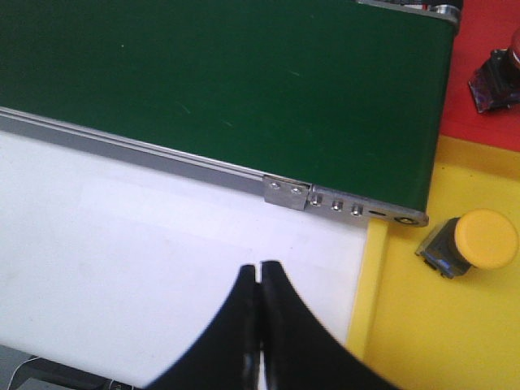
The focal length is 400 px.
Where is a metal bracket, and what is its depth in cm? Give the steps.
Pixel: (286, 192)
Opposite edges: (264, 187), (306, 198)
Size in pixels = sqrt((306 - 264)^2 + (198 - 187)^2) = 43 px
Physical size: about 3.2 cm
Distance from the camera = focal length * physical size / size in pixels = 400 * 3.2 / 43 = 29.8 cm
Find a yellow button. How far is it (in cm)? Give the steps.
Pixel: (486, 236)
Opposite edges: (486, 209), (486, 268)
Size in pixels = 268 - 209 = 59 px
Physical size: about 3.7 cm
Distance from the camera = focal length * physical size / size in pixels = 400 * 3.7 / 59 = 25.1 cm
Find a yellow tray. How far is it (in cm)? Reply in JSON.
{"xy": [428, 331], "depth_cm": 30.6}
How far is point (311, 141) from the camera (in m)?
0.283
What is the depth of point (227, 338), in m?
0.076
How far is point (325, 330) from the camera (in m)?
0.079
